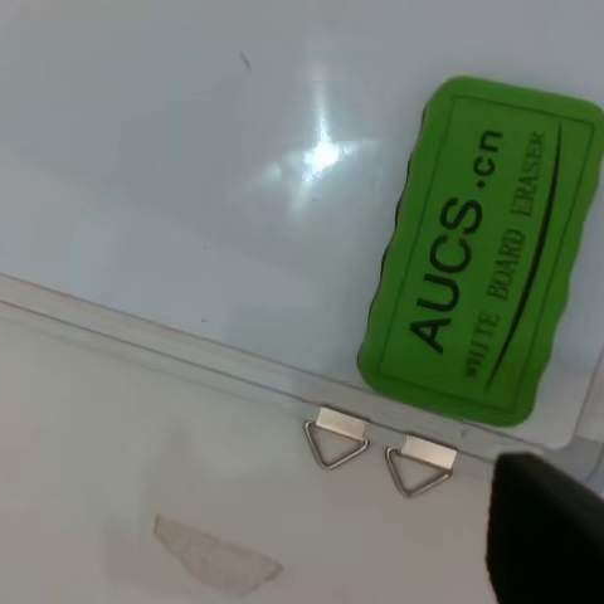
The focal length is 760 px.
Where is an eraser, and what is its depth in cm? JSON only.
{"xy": [496, 200], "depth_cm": 26.3}
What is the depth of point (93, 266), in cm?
30.3
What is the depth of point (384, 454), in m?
0.297
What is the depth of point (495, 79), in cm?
27.9
